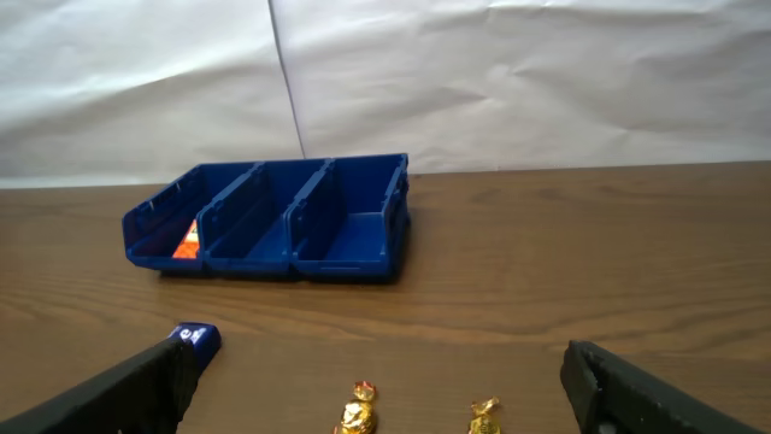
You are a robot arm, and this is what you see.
> How much does the blue tray measure along its longest side?
A) 57 cm
B) 31 cm
C) 105 cm
B
> nearer the camera? the blue tray or the white sheet at 142,89
A) the blue tray
B) the white sheet
A
> How far would I have to move to get from the white sheet at 142,89 to the blue tray at 306,217 in a straight line?
A) 44 cm
B) 107 cm
C) 69 cm
A
